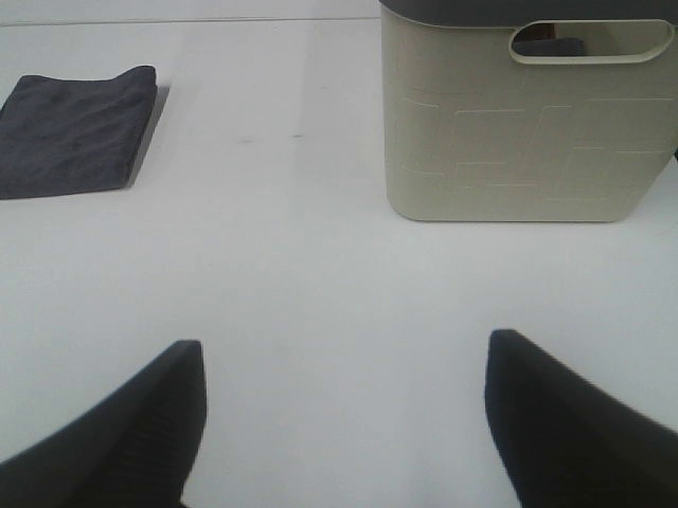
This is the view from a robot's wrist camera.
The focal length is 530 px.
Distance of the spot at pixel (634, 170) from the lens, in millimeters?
The spot at pixel (634, 170) sits about 401 mm away.
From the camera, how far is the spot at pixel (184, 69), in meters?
Depth: 0.627 m.
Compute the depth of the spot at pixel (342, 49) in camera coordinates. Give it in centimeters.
64.3 cm.
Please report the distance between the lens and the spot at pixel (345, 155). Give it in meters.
Maybe 0.523 m.
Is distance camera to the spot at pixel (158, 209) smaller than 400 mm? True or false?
False.
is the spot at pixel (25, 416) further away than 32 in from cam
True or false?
False.
